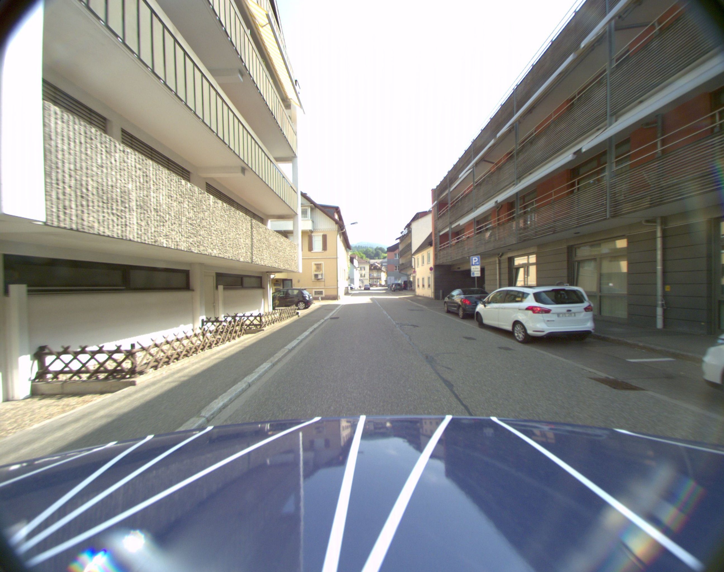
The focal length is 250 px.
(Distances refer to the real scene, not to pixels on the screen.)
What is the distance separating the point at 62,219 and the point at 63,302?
2.45 meters

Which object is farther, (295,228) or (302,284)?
(302,284)

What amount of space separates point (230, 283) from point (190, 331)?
8.90ft

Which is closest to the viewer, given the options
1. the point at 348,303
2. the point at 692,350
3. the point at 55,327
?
the point at 55,327

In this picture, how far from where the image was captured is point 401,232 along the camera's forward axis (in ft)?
161

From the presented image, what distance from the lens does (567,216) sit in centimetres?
877

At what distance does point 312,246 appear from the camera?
27.1 metres

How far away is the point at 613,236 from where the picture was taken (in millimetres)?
8729

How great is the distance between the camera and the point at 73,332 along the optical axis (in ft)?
14.5

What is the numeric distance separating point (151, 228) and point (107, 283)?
7.38 feet

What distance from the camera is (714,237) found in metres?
6.36

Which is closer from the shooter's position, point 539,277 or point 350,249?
point 539,277

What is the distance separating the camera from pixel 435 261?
23.9 meters

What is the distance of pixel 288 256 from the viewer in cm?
1078

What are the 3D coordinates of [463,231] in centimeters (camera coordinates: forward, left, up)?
(2235, -879, 501)

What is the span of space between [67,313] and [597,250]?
15.4m

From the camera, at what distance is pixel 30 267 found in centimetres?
391

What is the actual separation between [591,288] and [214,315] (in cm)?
1429

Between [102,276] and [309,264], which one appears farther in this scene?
[309,264]

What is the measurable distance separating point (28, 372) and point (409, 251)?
4089cm

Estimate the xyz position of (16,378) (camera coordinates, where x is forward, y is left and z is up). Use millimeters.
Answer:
(3609, 4932, -1264)

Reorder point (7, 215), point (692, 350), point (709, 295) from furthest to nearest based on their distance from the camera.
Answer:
1. point (709, 295)
2. point (692, 350)
3. point (7, 215)

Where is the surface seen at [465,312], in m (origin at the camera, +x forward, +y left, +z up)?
(11.56, -4.66, -1.07)
